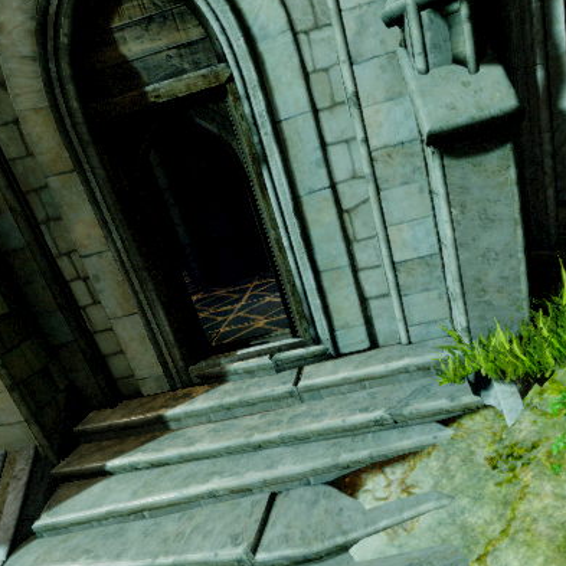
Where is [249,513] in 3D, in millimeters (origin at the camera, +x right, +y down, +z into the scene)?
(-253, 1847, 3564)

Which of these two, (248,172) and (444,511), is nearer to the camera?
(444,511)

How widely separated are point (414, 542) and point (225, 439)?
191 cm

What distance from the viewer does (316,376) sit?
4.43m

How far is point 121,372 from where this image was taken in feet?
16.9

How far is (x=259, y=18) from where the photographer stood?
3.98m

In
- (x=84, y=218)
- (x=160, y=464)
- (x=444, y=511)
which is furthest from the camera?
(x=84, y=218)

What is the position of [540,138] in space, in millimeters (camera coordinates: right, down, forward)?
(2132, -1174, 3702)

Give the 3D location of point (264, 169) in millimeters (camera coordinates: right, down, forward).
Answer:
(-138, -999, 4315)

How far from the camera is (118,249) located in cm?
471

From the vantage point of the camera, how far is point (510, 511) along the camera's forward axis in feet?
8.93

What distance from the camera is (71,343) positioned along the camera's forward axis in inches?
200

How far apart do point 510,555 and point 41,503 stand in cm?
408

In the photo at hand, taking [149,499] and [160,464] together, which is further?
[160,464]

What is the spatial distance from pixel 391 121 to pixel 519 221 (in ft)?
4.54

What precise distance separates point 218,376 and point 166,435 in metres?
0.78

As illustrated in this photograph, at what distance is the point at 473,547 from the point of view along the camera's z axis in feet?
8.96

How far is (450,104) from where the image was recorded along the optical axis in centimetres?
326

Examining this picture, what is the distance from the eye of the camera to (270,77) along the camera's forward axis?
4.09m

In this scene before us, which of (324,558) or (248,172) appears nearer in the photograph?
(324,558)

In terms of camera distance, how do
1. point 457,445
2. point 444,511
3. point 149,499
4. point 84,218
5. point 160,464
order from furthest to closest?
point 84,218
point 160,464
point 149,499
point 457,445
point 444,511

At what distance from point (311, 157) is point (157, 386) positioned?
290 centimetres

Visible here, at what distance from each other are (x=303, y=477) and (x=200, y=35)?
3809 millimetres
